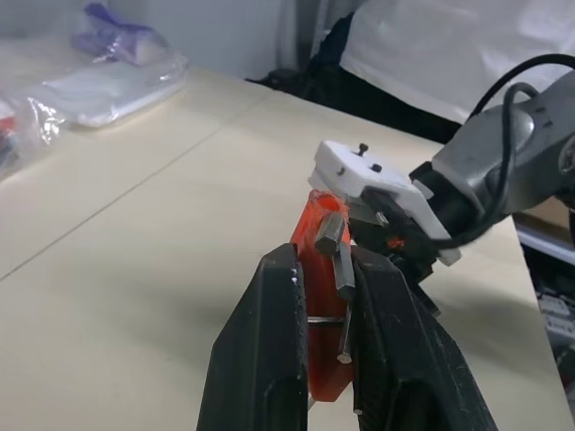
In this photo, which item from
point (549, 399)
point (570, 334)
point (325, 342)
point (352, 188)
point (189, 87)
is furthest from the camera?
point (570, 334)

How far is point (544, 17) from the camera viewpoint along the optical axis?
585 millimetres

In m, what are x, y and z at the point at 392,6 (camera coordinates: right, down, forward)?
(0.174, -0.348, 0.663)

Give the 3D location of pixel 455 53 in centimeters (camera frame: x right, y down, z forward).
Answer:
(26.6, -25.7, 63.0)

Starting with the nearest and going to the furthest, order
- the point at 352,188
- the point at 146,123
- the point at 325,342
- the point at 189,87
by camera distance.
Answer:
the point at 325,342
the point at 352,188
the point at 146,123
the point at 189,87

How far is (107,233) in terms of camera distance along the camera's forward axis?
319 mm

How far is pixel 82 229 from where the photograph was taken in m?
0.32

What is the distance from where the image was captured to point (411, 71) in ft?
2.18

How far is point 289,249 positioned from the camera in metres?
0.09

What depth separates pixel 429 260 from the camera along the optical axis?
21.0 cm

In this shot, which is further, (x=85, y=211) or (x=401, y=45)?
(x=401, y=45)

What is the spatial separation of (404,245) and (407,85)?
0.55 meters

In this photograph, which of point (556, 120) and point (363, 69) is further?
point (363, 69)

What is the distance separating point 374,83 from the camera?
707mm

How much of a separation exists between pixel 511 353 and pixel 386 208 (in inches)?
7.52

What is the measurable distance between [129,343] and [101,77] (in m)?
0.43

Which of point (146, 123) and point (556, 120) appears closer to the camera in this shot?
point (556, 120)

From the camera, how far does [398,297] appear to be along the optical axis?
71 mm

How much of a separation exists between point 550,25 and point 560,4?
2.7 centimetres

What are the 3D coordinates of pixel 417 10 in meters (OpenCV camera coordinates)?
(0.209, -0.330, 0.640)

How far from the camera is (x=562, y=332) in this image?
3.738 ft

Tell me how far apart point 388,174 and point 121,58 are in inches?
22.63

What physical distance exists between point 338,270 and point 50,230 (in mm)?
304
